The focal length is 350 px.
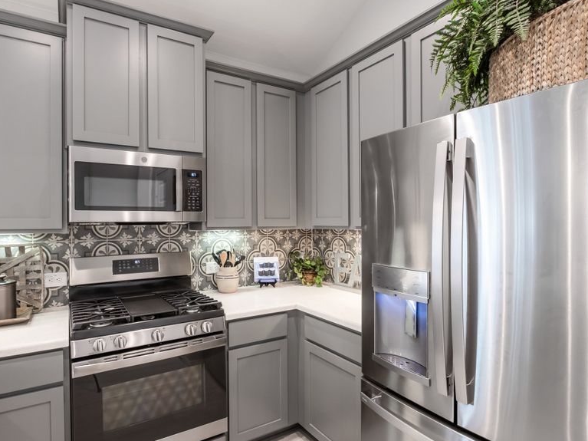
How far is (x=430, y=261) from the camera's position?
4.13 feet

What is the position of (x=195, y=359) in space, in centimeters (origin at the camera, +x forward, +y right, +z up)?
(181, -53, -74)

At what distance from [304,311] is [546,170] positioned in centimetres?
151

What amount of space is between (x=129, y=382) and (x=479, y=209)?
5.44 ft

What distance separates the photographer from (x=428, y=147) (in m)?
1.28

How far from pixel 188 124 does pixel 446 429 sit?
1952 mm

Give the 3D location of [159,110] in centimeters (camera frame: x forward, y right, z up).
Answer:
(200, -81, 65)

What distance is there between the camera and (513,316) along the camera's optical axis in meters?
1.06

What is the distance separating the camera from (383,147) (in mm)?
1447

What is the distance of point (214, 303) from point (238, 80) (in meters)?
1.55

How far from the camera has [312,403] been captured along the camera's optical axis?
7.10 feet

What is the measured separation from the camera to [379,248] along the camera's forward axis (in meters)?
1.46

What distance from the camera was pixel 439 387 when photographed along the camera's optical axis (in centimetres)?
121

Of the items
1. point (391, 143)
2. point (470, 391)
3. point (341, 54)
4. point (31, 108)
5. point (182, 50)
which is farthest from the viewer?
point (341, 54)

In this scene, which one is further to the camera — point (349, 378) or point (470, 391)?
point (349, 378)

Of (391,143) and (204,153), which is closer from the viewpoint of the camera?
(391,143)

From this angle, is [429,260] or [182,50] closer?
[429,260]

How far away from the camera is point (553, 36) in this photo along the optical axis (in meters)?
1.06

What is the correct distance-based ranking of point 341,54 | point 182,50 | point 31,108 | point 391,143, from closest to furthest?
point 391,143, point 31,108, point 182,50, point 341,54

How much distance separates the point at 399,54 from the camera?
1985 millimetres

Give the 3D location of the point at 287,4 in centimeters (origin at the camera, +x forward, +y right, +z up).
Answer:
(240, -6, 148)

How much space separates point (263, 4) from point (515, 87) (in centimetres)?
182

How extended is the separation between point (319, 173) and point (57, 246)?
1.80m
